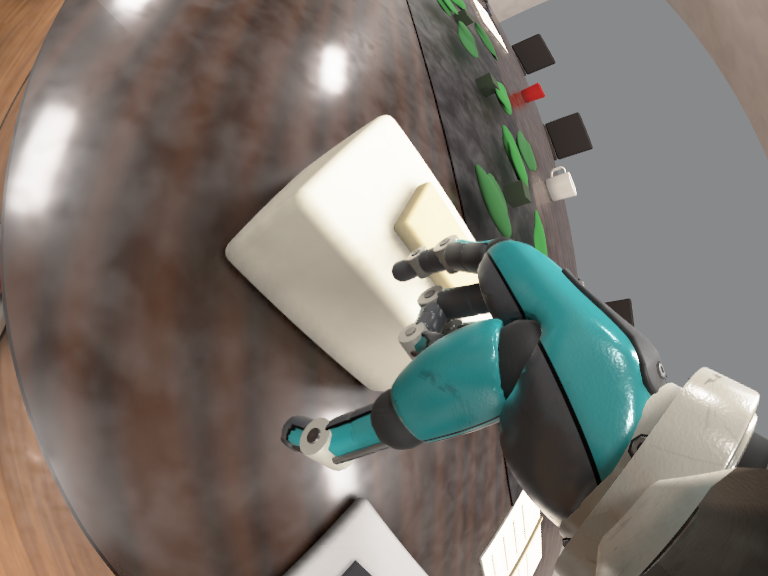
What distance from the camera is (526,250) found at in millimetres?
75

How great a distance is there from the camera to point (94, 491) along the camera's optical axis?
0.12 m

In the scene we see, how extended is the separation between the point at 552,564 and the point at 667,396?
116.6cm

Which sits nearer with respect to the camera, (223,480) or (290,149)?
(223,480)

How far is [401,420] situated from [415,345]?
0.04 metres

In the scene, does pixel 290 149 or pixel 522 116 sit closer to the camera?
pixel 290 149

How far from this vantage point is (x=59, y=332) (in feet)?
0.41

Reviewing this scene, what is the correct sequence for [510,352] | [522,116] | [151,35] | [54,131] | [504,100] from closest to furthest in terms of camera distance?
1. [510,352]
2. [54,131]
3. [151,35]
4. [504,100]
5. [522,116]

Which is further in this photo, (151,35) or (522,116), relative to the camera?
(522,116)

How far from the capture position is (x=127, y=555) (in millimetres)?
114

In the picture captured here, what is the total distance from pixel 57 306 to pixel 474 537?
0.55 m

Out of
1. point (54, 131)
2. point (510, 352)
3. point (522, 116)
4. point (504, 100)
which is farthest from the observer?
point (522, 116)

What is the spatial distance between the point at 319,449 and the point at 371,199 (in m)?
0.14

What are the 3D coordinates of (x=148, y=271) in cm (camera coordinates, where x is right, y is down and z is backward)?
(-15.1, -1.1, -17.4)

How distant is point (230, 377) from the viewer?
204 mm

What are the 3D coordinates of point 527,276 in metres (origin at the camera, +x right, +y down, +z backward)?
(0.031, -0.002, -0.066)

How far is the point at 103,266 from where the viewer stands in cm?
15.1

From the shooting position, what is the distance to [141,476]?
0.14 metres

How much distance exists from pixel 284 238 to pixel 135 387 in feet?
0.43

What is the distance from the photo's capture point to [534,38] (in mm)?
3101

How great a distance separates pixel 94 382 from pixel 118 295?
56 millimetres

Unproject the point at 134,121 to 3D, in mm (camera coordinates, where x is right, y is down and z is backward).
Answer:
(-181, -121, -170)

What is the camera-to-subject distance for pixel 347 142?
18.4cm
